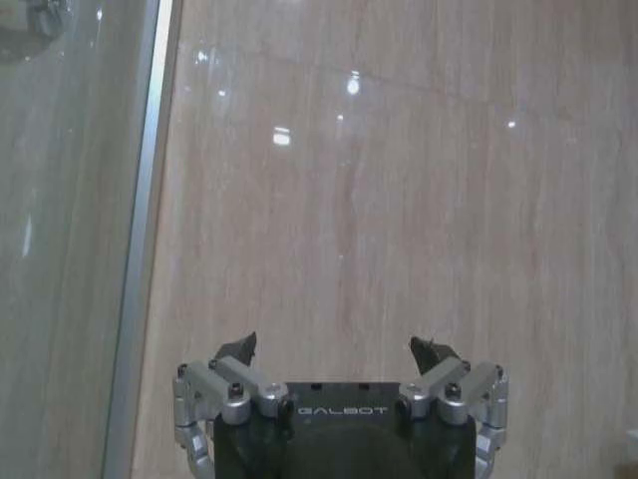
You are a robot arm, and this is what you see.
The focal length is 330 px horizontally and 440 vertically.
<question>Next: depth of the surface at (541, 299) minus depth of the surface at (109, 78).
A) 6.4 inches
B) 3.3 inches
C) 1.7 inches
D) 0.8 inches</question>
<answer>B</answer>
<question>I want to know how far the surface at (468, 215) is from the camera.
A) 40.0 inches
B) 24.8 inches</question>
<answer>B</answer>
<question>How far is the surface at (63, 87) from me, looking through this camera?
A) 20.9 inches
B) 45.8 inches
C) 9.5 inches</question>
<answer>A</answer>
<question>If you stretched a string from the surface at (109, 78) straight to the surface at (453, 173), how long would it be?
A) 50.9 inches
B) 35.6 inches
C) 24.8 inches</question>
<answer>C</answer>
<question>Can you tell how far the surface at (453, 173) is from the camera?
A) 25.2 inches
B) 44.9 inches
C) 79.9 inches</question>
<answer>A</answer>
